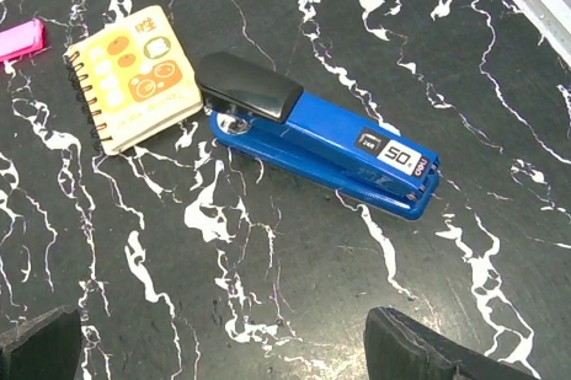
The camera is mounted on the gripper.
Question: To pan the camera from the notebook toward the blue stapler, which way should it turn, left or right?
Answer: right

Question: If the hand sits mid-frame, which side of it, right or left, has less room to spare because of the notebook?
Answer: left

